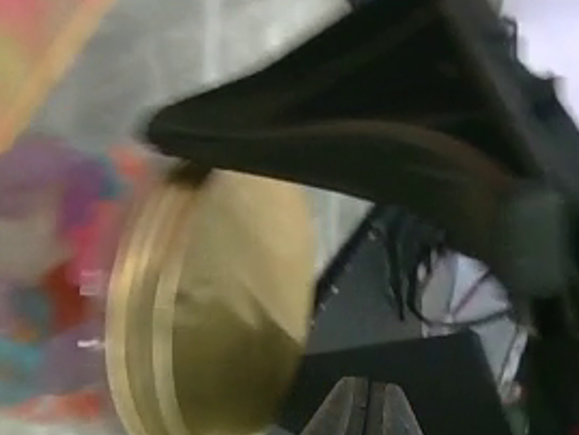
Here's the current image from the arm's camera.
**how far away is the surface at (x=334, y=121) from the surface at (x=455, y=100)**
About 2.5 centimetres.

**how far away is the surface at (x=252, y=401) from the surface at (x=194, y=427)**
About 2.8 centimetres.

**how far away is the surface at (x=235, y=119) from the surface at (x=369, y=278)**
About 31.8 centimetres.

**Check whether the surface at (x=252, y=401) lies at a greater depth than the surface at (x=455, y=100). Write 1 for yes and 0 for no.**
1

